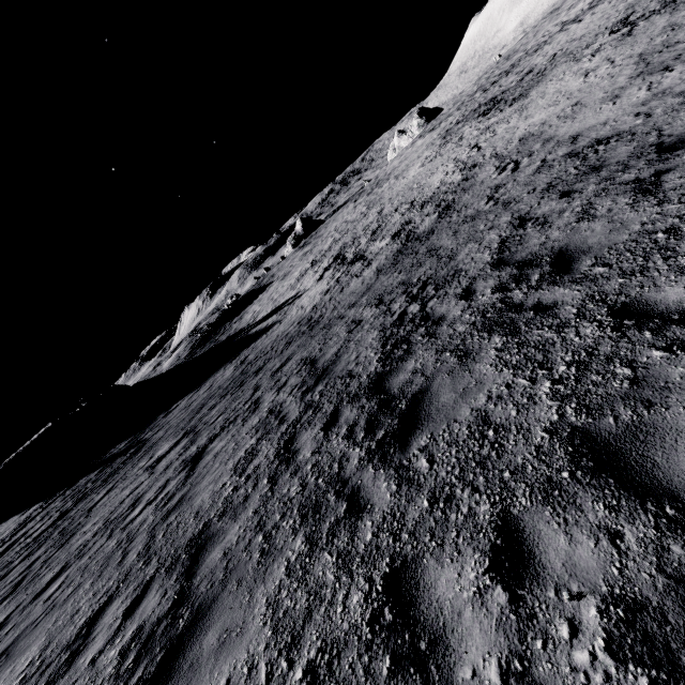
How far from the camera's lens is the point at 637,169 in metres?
7.36

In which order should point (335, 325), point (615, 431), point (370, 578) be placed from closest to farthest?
point (615, 431), point (370, 578), point (335, 325)

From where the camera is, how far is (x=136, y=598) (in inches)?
216

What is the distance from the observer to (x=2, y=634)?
24.5 feet

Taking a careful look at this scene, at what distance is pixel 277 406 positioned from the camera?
914 centimetres

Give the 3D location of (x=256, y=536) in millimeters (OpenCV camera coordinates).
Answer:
(-1254, 2827, 4984)

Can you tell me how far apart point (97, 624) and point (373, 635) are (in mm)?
5395

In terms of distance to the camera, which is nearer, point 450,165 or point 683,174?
point 683,174

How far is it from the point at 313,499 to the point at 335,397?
8.81 ft

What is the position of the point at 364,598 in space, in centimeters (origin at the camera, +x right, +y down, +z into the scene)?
(21, 241, 321)

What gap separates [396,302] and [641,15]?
23.9m

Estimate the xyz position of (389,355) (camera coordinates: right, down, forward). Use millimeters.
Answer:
(1020, 293, 7504)

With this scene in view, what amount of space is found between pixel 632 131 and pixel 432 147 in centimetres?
3873

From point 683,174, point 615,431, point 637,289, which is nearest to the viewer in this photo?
point 615,431

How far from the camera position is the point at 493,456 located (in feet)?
12.0

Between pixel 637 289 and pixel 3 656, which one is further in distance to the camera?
pixel 3 656

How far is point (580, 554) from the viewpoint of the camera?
250 cm

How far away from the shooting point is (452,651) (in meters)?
2.48

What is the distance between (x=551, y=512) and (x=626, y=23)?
30.3 meters

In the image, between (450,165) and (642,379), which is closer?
(642,379)

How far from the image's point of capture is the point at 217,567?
4918 millimetres

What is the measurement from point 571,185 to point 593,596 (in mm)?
9977

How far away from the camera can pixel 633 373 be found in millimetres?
3496
